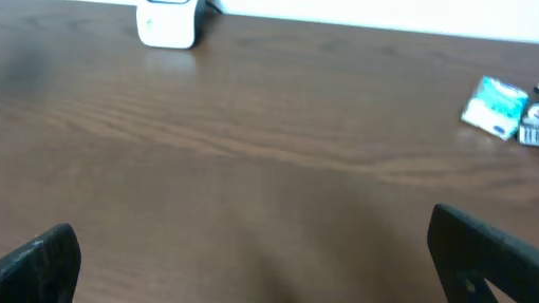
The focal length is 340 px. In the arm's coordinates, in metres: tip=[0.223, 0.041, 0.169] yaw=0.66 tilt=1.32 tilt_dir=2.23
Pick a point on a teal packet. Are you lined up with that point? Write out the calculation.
Teal packet: pixel (496, 105)
Where the gripper would land, going straight down: below the picture
Offset right in the picture ≈ 0.284 m
Offset up in the picture ≈ 0.260 m
Picture right, in the arm's axes = (cos(yaw), sin(yaw)) = (cos(0.66), sin(0.66)) = (0.790, 0.613)
Picture up, in the arm's axes = (-sin(yaw), cos(yaw)) = (-0.613, 0.790)
Move = offset right * picture right + offset up * picture up = 0.284 * (0.790, 0.613) + 0.260 * (-0.613, 0.790) = (0.065, 0.379) m
Target = tip + move = (0.223, 0.041) + (0.065, 0.379) = (0.288, 0.420) m
Distance to move = sqrt(0.065^2 + 0.379^2) = 0.385 m
Lined up (within 0.02 m)? 0.385 >= 0.02, so no
